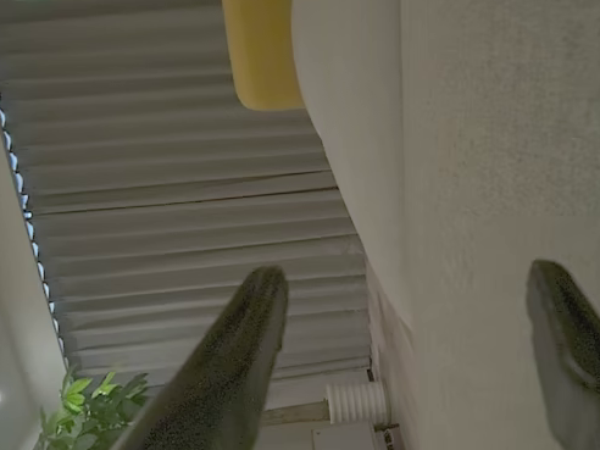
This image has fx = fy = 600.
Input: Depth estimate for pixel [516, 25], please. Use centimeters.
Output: ~18.3cm.
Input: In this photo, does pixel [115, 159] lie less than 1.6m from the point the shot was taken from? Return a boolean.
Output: False
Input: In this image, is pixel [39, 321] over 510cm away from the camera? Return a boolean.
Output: False
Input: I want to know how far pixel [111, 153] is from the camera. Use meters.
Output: ~3.831m.
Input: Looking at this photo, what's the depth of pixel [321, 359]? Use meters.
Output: ~4.285m.
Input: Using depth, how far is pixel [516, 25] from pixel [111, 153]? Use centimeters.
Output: ~385.0cm.
